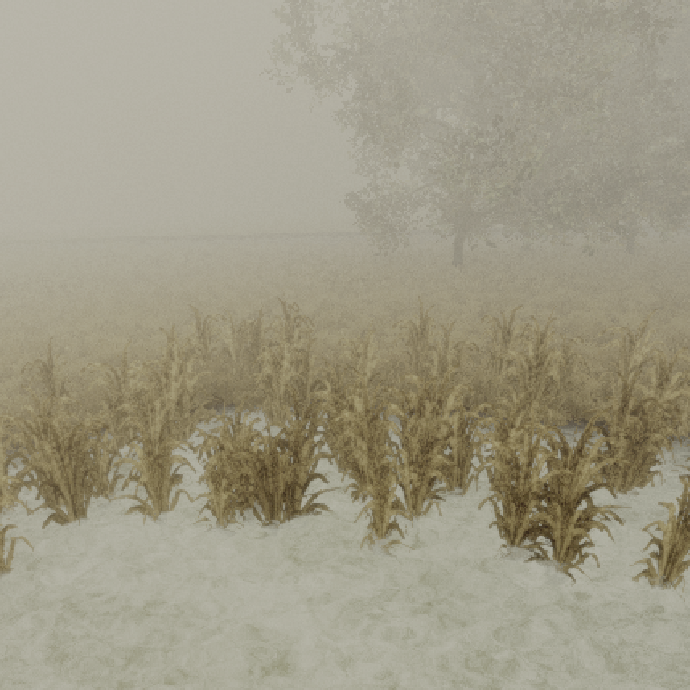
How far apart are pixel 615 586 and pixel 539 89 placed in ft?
56.5

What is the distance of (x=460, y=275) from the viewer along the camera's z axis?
835 inches

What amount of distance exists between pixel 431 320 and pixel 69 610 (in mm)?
7370

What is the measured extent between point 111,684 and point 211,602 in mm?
1341

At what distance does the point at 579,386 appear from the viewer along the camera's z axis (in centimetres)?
991

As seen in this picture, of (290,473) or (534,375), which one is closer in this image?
(290,473)

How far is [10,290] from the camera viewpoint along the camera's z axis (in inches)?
712

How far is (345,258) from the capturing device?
83.6ft

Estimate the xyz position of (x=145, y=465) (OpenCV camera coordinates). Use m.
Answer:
(-2.39, 1.44, 5.77)

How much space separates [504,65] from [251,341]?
16906 mm

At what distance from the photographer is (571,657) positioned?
5108 mm

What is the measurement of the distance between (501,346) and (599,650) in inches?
216

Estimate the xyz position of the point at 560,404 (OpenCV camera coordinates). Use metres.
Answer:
(3.68, 1.10, 9.40)

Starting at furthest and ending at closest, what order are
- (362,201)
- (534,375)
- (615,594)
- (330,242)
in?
1. (330,242)
2. (362,201)
3. (534,375)
4. (615,594)

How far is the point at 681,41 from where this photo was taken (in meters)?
23.9

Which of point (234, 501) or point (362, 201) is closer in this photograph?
point (234, 501)

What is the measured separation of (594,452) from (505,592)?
1.86 metres

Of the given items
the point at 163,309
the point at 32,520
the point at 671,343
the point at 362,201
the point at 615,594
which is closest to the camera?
the point at 615,594

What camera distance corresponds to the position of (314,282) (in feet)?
66.2

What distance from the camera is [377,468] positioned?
6751 mm

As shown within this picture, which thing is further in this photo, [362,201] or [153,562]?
[362,201]

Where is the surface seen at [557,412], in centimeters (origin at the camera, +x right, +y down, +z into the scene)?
(348, 119, 899)

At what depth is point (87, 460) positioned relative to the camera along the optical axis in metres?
6.33
